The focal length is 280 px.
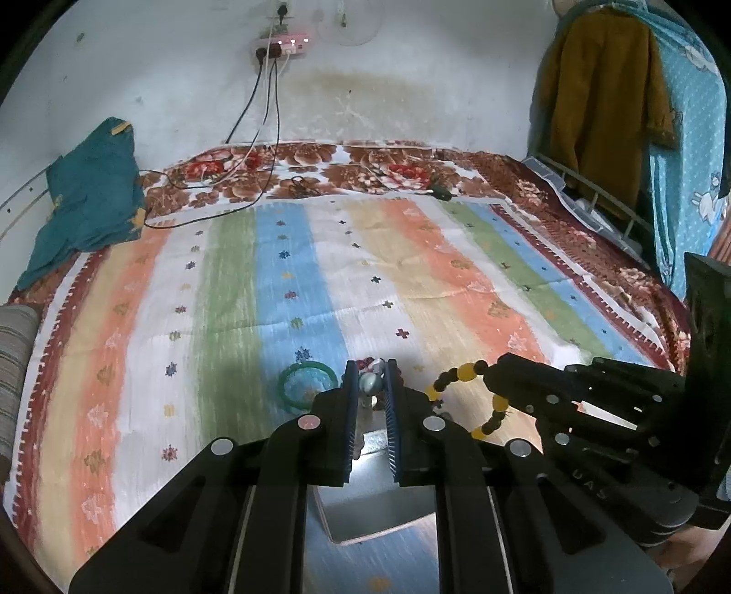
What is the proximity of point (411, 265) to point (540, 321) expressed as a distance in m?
0.271

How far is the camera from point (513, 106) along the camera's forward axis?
91.3cm

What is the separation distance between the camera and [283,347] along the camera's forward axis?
14.15 inches

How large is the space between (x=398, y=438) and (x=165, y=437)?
310 millimetres

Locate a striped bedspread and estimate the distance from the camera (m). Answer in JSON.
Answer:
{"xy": [283, 283], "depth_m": 0.448}

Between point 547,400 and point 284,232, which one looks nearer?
point 547,400

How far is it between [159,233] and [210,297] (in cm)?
30.6

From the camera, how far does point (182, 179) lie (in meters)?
0.673

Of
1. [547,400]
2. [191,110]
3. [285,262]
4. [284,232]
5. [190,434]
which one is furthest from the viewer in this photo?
[191,110]

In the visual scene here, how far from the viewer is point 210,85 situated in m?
0.591

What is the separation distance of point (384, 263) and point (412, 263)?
0.055 m

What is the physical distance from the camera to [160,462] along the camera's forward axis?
0.205 meters

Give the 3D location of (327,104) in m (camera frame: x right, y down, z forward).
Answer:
(-0.146, -0.671, 0.780)

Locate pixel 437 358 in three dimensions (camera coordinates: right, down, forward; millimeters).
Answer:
(91, 78, 371)

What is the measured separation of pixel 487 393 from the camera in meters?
0.335

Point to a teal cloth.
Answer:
(87, 201)

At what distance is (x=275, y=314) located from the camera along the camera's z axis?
39.7 cm

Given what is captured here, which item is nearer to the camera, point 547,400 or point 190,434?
point 547,400

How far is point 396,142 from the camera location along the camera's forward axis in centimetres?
94.1
